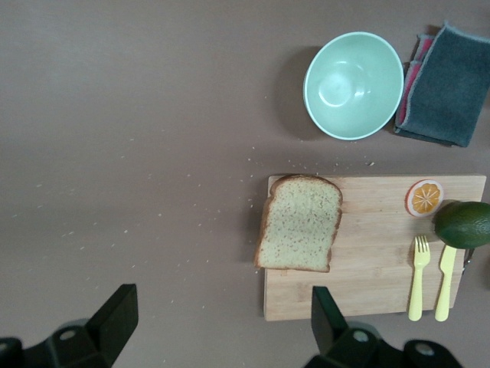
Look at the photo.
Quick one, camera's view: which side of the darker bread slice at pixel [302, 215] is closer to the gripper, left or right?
left
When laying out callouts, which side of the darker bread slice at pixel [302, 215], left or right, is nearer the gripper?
left
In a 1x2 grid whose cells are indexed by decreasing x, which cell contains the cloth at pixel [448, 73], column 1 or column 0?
column 0
